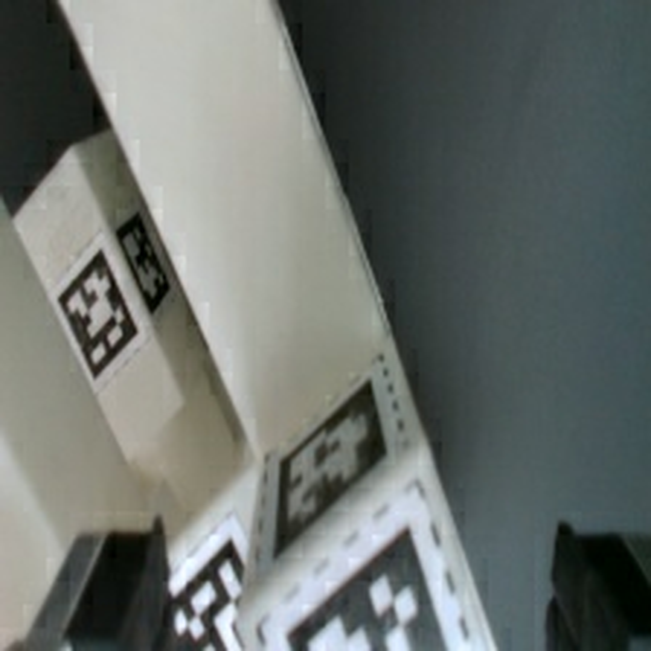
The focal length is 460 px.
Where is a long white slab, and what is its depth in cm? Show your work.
Position in the image: (207, 103)
Endpoints: (160, 227), (326, 156)
Apparent span = sqrt((326 - 160)**2 + (227 - 156)**2) = 181 px
Physical span ~ 3.1 cm
Depth = focal length * physical span / apparent span = 460 * 3.1 / 181 = 7.9 cm
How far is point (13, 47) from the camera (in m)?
0.172
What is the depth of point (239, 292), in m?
0.085
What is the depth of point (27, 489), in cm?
8.9
